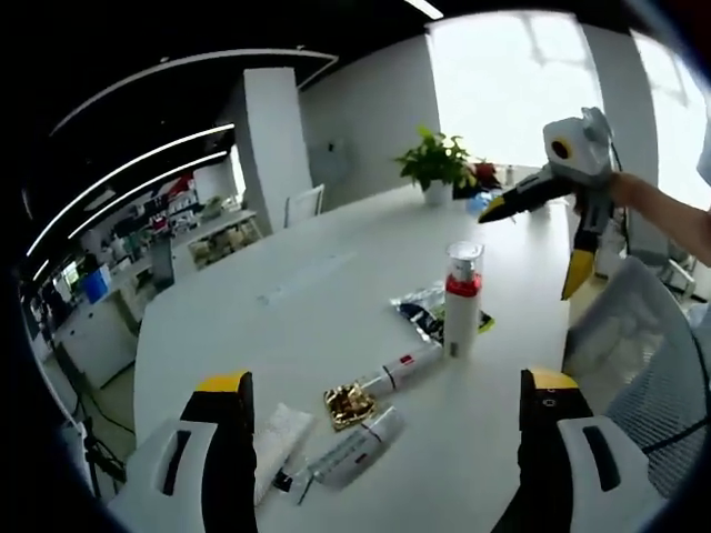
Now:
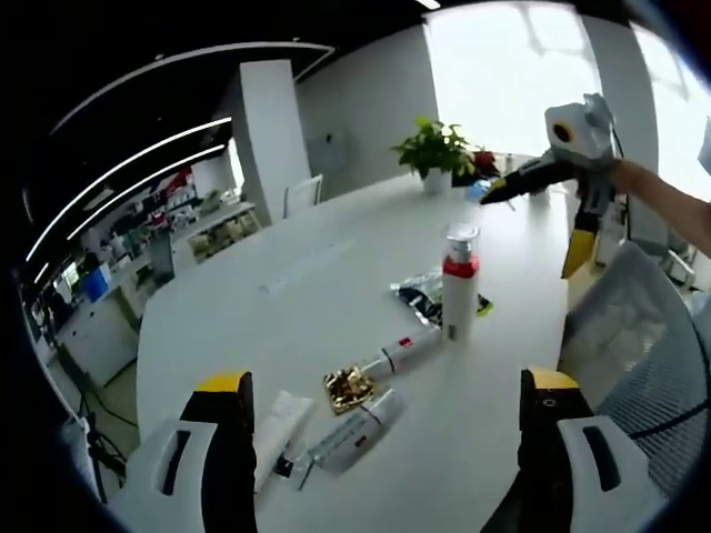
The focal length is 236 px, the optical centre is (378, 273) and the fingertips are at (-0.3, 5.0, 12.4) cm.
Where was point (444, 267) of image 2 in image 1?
[447, 285]
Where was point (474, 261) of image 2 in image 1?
[477, 280]
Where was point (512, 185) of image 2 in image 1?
[511, 203]
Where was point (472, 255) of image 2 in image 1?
[475, 274]
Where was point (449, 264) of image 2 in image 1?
[452, 283]
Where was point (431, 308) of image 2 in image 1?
[432, 324]
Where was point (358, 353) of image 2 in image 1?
[358, 369]
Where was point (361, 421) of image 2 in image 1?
[362, 439]
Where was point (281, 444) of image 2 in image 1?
[280, 459]
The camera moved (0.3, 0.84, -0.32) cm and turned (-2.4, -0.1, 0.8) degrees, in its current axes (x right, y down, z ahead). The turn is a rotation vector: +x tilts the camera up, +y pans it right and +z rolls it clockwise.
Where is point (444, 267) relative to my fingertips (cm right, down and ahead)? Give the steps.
Same point in image 1: (447, 285)
Lens distortion: small
Corrected for the turn = (447, 285) rotated by (2.4, 0.1, -0.8) degrees = (447, 274)
Disparity in y = 274 - 267 = 7 px, too small to triangulate
Depth by eye ≈ 25.1 cm
Right of the camera ≈ 7.3 cm
Down from the camera ≈ -0.7 cm
From the fingertips = (right, down, depth) - fingertips = (7.3, -0.7, 25.1) - (-0.3, 5.0, 12.4) = (7.6, -5.7, 12.7) cm
Between the fingers? no
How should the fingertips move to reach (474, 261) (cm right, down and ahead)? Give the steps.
Same point in image 1: (477, 280)
Lens distortion: small
Corrected for the turn = (477, 280) rotated by (2.4, 0.1, -0.8) degrees = (477, 269)
Disparity in y = 269 - 261 = 8 px, too small to triangulate
Depth by eye ≈ 24.3 cm
Right of the camera ≈ 10.6 cm
Down from the camera ≈ -1.3 cm
From the fingertips = (right, down, depth) - fingertips = (10.6, -1.3, 24.3) - (-0.3, 5.0, 12.4) = (10.9, -6.3, 11.9) cm
Between the fingers? no
